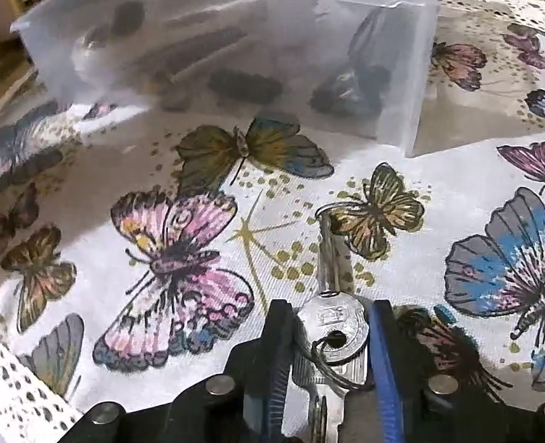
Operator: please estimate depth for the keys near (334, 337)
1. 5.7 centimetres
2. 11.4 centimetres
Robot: 2
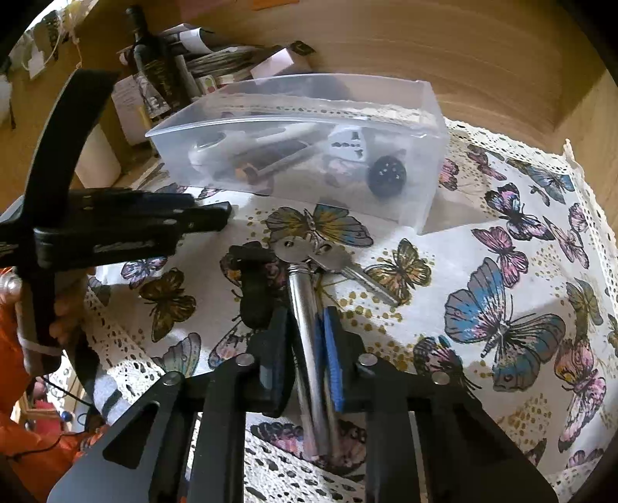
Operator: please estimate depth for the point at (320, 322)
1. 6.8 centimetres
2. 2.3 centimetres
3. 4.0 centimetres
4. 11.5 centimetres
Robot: 4
